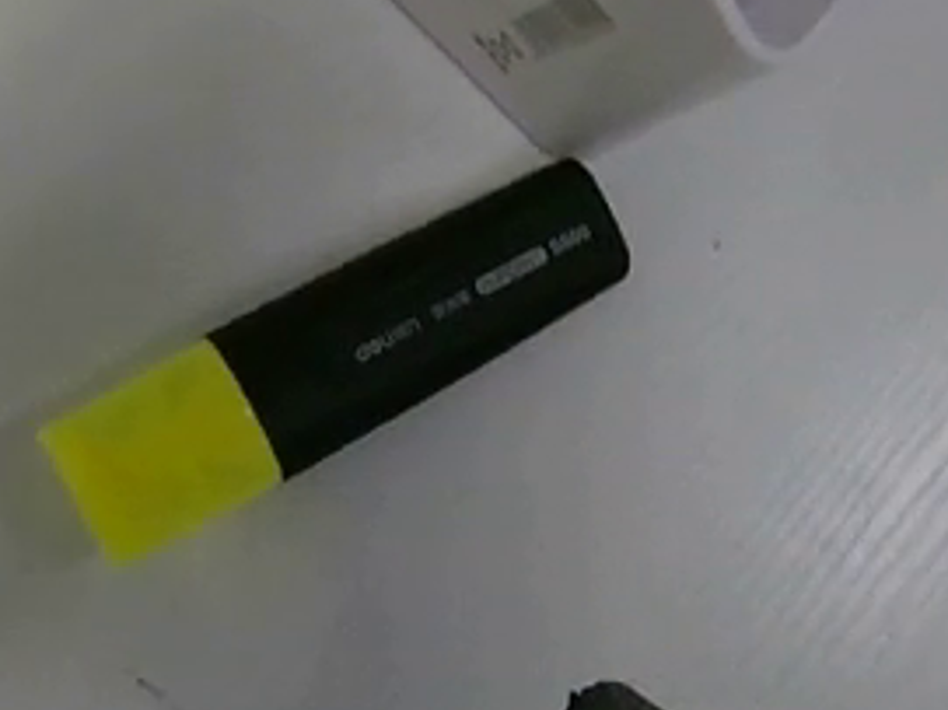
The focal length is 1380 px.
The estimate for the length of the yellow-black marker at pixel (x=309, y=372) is 4.1 inches.
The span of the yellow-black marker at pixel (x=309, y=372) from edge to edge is 1.0 inches.
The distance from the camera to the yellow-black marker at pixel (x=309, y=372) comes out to 8.8 inches.
